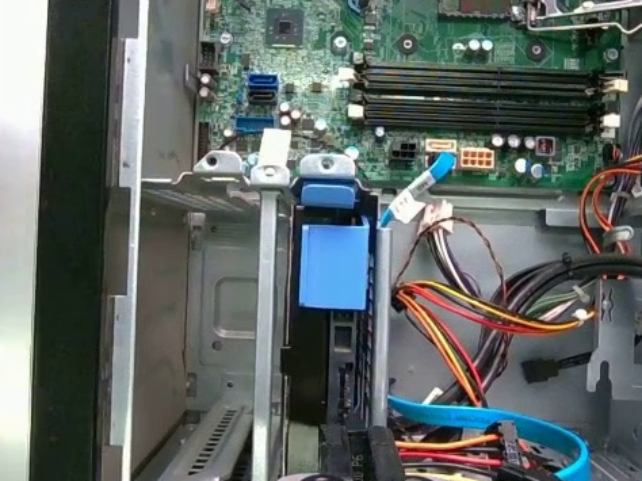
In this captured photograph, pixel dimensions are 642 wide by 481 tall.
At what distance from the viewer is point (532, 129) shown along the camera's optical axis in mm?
303

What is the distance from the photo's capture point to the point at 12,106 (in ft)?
1.090

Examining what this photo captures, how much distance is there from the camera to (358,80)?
29.7 centimetres

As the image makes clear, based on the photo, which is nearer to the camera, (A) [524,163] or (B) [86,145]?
(B) [86,145]

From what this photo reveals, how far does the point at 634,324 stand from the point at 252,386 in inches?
8.35

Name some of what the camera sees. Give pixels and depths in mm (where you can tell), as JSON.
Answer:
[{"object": "flat blue data cable", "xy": [472, 416]}, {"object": "mostly hidden disk", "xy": [333, 267], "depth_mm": 169}]

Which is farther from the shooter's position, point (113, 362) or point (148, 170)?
point (148, 170)

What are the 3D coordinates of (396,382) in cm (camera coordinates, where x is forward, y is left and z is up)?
(32.1, -4.5, -8.6)

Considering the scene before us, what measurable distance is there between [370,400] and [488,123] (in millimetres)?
190

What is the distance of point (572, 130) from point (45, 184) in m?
0.273

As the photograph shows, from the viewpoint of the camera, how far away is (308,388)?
172mm

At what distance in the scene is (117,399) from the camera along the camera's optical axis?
15.9 cm

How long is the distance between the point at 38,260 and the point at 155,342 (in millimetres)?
112

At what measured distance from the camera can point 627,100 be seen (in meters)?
0.315

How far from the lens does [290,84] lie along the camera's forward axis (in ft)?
1.008

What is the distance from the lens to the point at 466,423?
0.207 metres

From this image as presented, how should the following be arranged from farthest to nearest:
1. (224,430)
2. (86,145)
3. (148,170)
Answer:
(224,430)
(148,170)
(86,145)

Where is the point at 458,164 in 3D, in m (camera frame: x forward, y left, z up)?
(0.304, -0.078, 0.043)
